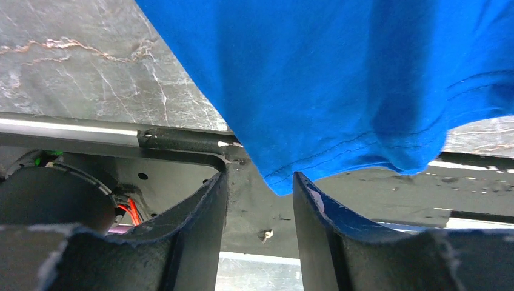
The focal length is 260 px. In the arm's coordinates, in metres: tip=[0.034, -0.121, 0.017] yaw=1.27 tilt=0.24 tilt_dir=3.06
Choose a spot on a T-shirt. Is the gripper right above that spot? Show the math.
T-shirt: at (339, 82)
Where the gripper would land: (258, 166)
Gap right in the picture ~ 0.038 m
Gap up in the picture ~ 0.055 m
Picture right, in the arm's axes = (cos(yaw), sin(yaw)) = (cos(1.27), sin(1.27)) = (0.296, 0.955)
Picture up, in the arm's axes = (-sin(yaw), cos(yaw)) = (-0.955, 0.296)
Move = gap right * picture right + gap up * picture up = 0.038 * (0.296, 0.955) + 0.055 * (-0.955, 0.296) = (-0.041, 0.053) m
New position = tip + move = (0.034, -0.121) + (-0.041, 0.053) = (-0.007, -0.068) m
Length of the move = sqrt((-0.041)**2 + 0.053**2) = 0.067 m
Lined up (within 0.02 m)? 0.067 >= 0.02, so no
